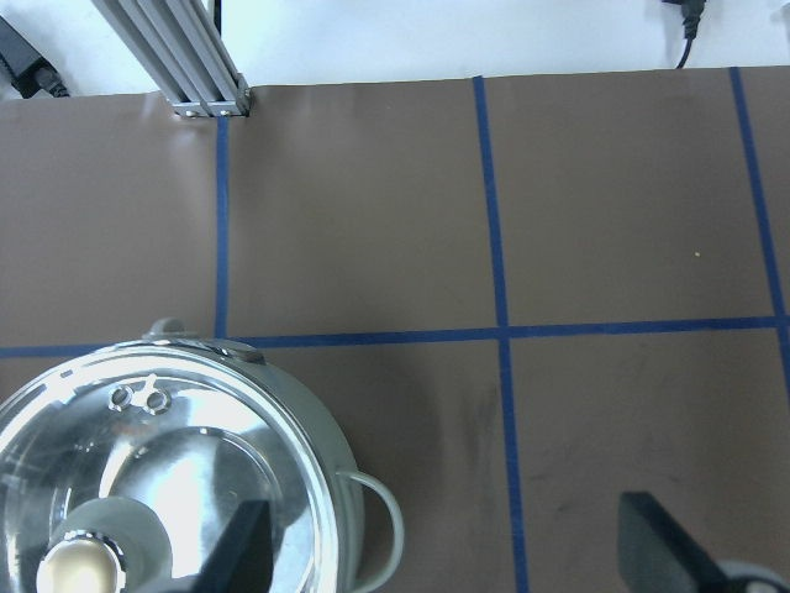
Query: Distance, please: fingertips to the lid at (132, 433). In centimetres, please. Roughly is fine.
Result: 33cm.
